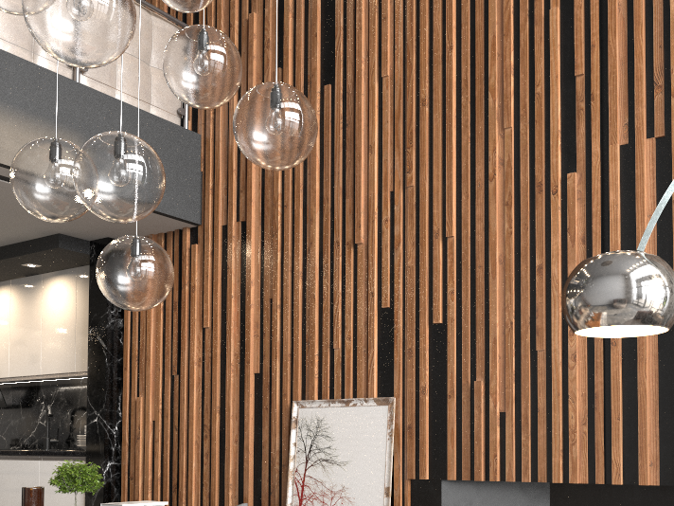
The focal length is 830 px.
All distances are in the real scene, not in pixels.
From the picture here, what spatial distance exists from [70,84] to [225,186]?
1090 millimetres

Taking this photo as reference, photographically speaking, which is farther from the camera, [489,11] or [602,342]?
[489,11]

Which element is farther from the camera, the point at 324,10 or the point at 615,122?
the point at 324,10

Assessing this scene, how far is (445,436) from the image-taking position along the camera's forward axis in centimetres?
428

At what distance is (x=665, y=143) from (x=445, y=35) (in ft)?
4.70

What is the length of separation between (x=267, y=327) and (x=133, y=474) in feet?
5.05

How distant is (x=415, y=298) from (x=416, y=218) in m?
0.45

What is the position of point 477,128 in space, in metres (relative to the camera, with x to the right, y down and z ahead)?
(0.74, -0.64, 4.52)

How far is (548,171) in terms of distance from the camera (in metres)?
4.24

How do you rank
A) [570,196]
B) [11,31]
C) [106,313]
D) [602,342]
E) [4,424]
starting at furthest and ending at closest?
[4,424] > [106,313] > [11,31] > [570,196] > [602,342]

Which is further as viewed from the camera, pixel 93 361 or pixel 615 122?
pixel 93 361

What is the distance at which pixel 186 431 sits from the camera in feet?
17.9

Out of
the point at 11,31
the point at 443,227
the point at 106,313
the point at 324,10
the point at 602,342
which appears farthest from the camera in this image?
the point at 106,313

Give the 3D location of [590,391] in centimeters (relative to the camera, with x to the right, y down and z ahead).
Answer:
(121, 65, 386)

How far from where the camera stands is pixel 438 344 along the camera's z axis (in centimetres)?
442

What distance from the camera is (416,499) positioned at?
4.33 meters

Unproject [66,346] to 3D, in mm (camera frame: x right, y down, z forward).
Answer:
(-2068, 720, 6476)

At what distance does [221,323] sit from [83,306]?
5.02ft

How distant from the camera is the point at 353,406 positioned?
182 inches

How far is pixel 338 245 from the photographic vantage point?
16.2 ft

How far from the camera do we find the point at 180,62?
2.60m

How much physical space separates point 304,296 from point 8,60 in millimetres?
1987

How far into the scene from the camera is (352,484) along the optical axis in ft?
14.7
